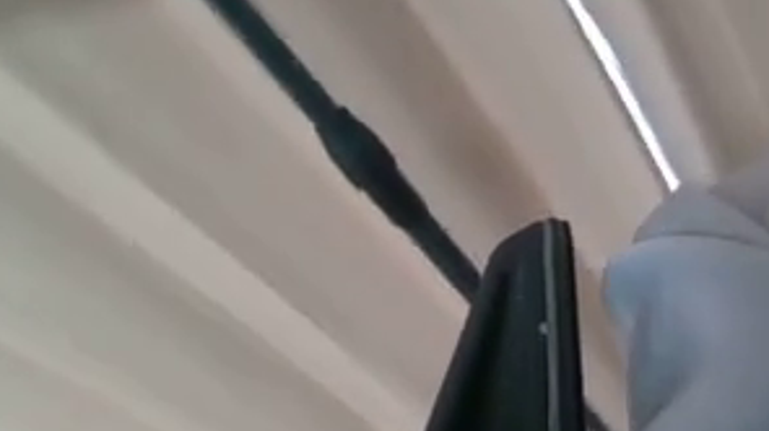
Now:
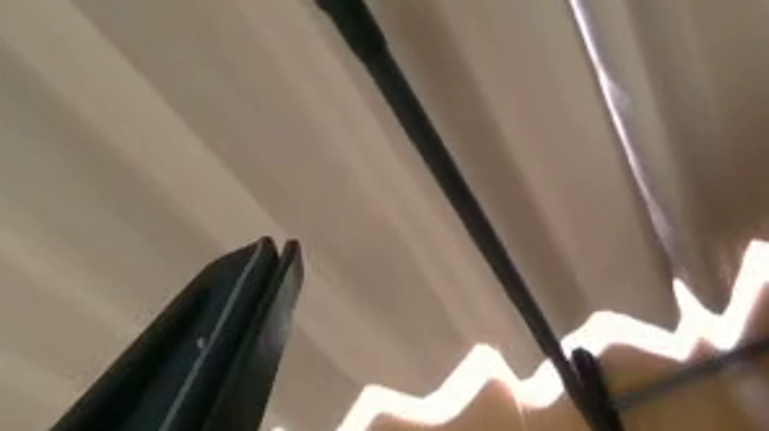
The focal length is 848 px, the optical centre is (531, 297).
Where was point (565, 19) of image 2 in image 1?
[626, 139]
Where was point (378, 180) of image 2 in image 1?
[448, 300]
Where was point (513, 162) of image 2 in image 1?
[586, 273]
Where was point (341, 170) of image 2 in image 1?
[411, 293]
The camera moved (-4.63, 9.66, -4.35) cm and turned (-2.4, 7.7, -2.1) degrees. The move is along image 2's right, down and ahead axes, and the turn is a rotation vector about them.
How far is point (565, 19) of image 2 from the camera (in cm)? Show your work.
In image 1: (626, 139)
Lens distortion: small
Corrected for the turn = (626, 139) rotated by (2.4, -7.7, 2.1) degrees = (518, 105)
Shift in y = 105 - 19 = 86 px
Pixels from centre = 105 - 297 = -192 px
Depth = (focal length * move down - pixels from centre * move ahead) / shift = (848 * 9.66 - (-192) * (-4.35)) / 86 = (8191.68 - 835.2) / 86 = 7356.48 / 86 = 85.5 cm
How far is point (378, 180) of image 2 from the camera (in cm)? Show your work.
In image 1: (448, 300)
Lens distortion: small
Corrected for the turn = (448, 300) rotated by (2.4, -7.7, 2.1) degrees = (331, 259)
Shift in y = 259 - 180 = 79 px
Pixels from centre = 259 - 297 = -38 px
Depth = (focal length * move down - pixels from centre * move ahead) / shift = (848 * 9.66 - (-38) * (-4.35)) / 79 = (8191.68 - 165.3) / 79 = 8026.38 / 79 = 101.6 cm
